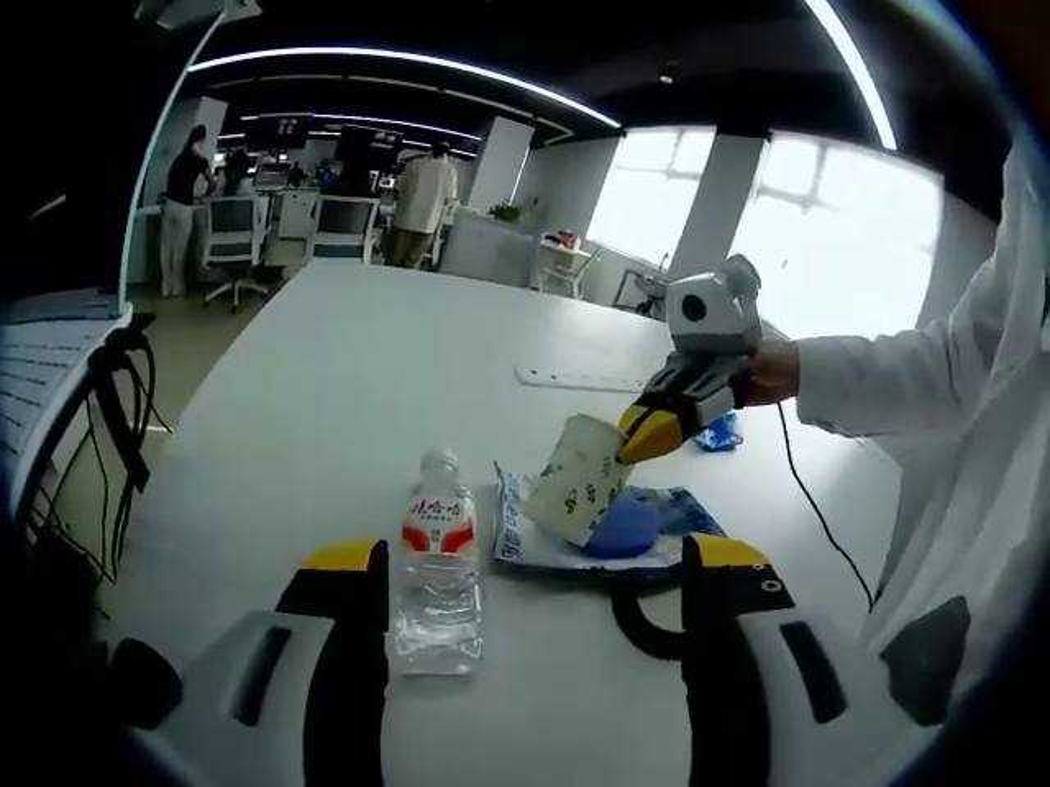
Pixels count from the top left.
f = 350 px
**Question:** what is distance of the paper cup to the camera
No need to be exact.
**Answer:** 23 centimeters

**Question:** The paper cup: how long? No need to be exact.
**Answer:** 8 centimeters

